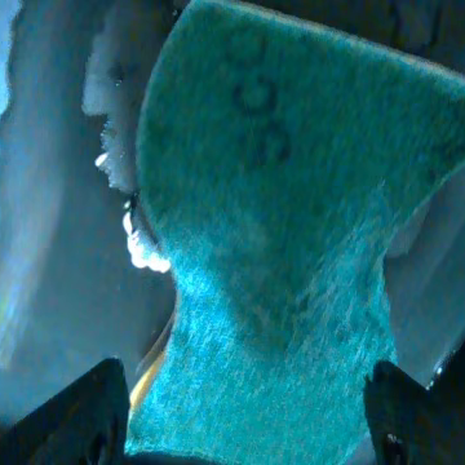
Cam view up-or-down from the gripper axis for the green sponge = up
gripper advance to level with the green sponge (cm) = 1.0
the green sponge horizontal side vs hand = right
